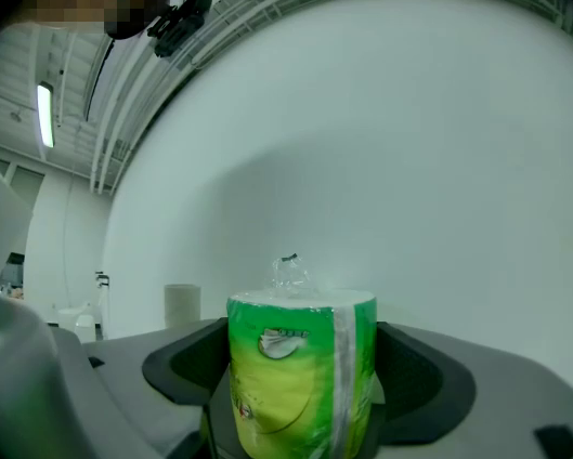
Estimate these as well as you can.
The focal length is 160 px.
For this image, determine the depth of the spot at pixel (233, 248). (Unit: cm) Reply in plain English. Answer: I'd estimate 19.9 centimeters.
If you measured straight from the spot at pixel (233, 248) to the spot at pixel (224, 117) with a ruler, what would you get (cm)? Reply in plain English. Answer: My estimate is 28.2 centimeters.
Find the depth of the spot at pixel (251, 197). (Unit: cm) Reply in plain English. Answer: About 20.1 centimeters.
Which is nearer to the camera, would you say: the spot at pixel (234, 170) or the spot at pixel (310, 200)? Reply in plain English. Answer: It's the spot at pixel (310, 200).
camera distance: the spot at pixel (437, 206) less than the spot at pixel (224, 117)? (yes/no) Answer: Yes
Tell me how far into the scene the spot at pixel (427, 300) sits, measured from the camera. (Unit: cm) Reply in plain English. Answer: It's roughly 9.2 centimeters from the lens.
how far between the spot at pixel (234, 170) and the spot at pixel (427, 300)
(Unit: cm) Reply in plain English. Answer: Roughly 26.9 centimeters in a straight line.
